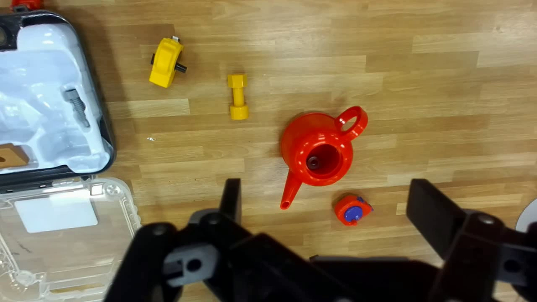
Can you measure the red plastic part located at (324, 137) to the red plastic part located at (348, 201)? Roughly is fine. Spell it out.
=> sixteen centimetres
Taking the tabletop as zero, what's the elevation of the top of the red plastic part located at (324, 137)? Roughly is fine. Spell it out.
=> nine centimetres
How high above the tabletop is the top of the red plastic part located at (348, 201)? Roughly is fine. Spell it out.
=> three centimetres
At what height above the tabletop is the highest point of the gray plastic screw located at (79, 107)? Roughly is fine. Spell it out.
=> five centimetres
